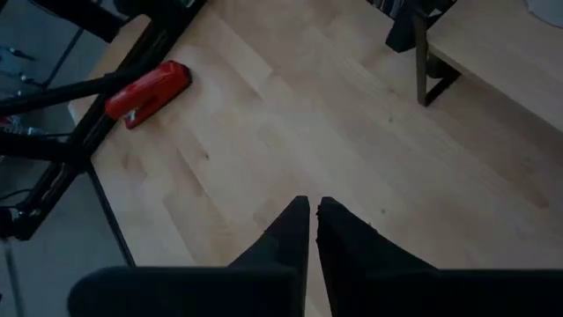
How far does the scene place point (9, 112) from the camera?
0.483 m

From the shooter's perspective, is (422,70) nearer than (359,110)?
Yes

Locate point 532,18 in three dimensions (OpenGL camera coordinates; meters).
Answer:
(0.161, 0.089, -0.181)

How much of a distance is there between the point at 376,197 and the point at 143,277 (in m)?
0.340

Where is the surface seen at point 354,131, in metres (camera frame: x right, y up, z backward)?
(0.096, 0.035, -0.372)

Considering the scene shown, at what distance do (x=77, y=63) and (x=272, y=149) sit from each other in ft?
7.835

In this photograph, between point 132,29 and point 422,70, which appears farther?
point 132,29

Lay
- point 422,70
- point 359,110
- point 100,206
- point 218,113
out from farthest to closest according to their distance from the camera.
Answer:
point 100,206, point 218,113, point 359,110, point 422,70

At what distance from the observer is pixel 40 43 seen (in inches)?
95.07

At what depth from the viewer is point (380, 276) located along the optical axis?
5.2 centimetres

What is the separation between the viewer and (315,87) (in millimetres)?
409

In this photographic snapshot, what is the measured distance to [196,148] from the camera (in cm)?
49.2

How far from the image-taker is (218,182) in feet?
1.498

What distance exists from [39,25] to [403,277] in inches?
135.49

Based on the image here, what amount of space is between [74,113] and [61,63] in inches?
83.00

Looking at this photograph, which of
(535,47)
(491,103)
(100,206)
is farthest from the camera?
(100,206)

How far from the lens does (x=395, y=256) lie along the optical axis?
6.1 centimetres

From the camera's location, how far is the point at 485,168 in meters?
0.301

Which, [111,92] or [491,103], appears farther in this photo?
[111,92]

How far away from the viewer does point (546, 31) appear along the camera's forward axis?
177 millimetres

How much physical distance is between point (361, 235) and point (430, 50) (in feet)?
0.657

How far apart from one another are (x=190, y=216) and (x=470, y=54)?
0.428 meters

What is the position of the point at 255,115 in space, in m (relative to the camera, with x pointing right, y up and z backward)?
(-0.040, 0.067, -0.447)
